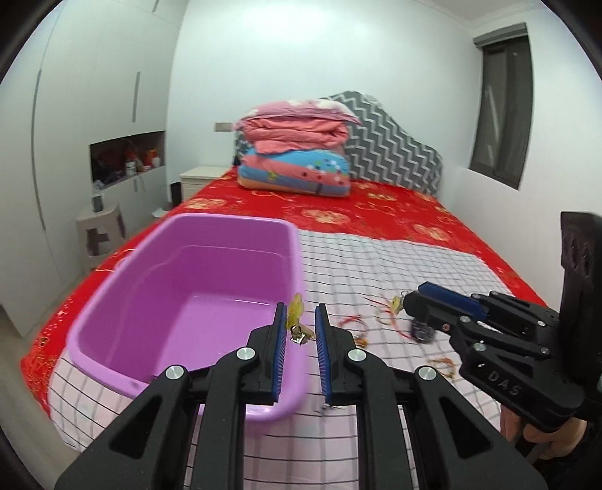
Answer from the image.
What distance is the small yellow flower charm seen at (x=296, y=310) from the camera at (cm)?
I'd say 13.2 cm.
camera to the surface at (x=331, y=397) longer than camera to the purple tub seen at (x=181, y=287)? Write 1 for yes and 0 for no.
0
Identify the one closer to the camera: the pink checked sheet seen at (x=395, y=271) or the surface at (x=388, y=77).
That would be the pink checked sheet seen at (x=395, y=271).
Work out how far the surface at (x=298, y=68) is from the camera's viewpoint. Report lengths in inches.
Depth: 61.2 in.
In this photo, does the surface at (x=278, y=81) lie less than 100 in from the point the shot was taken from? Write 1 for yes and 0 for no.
1
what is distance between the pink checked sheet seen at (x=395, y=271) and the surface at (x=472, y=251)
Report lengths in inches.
Around 25.0 in.
